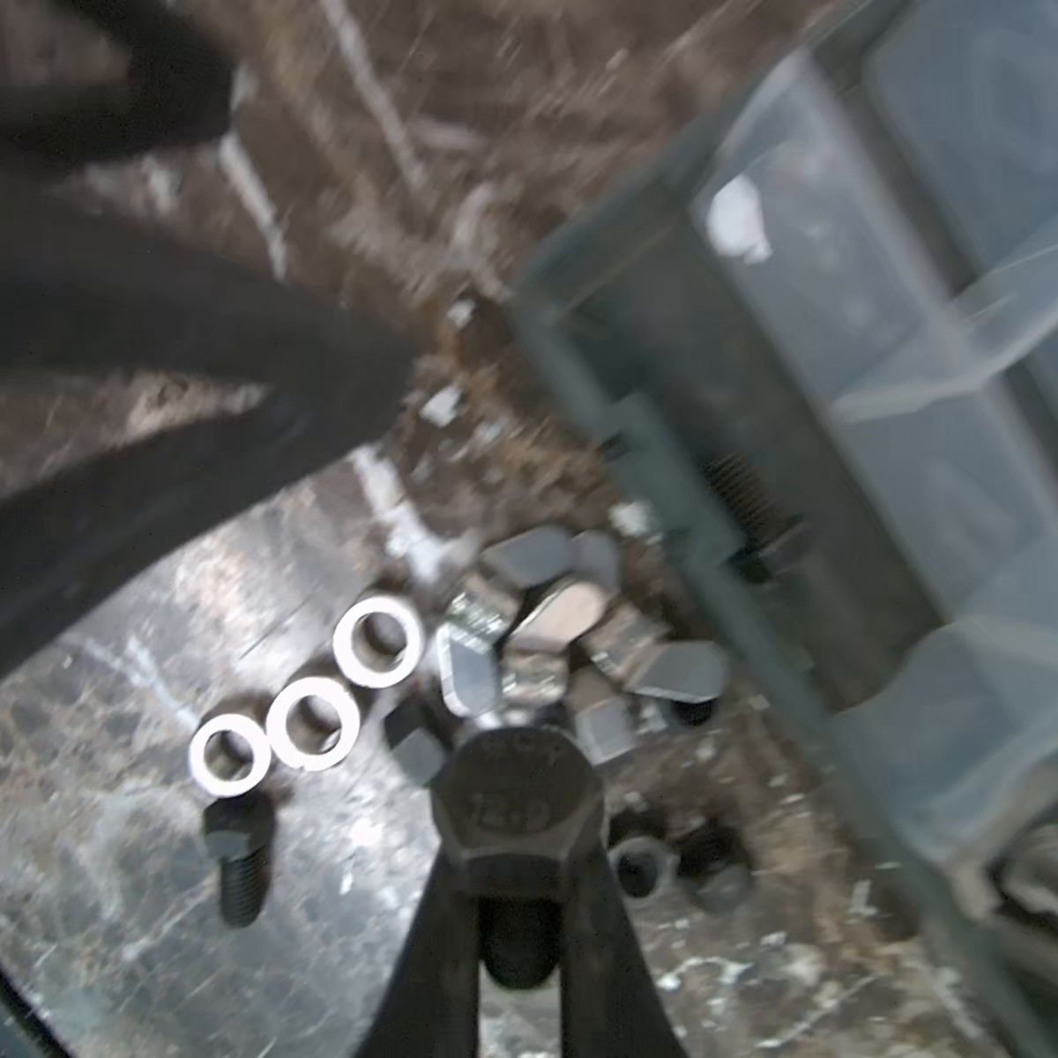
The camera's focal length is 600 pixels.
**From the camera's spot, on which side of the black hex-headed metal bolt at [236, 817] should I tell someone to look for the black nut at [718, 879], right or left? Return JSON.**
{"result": "right"}

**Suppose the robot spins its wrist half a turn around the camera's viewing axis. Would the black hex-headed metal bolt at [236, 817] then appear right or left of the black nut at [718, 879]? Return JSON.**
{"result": "right"}

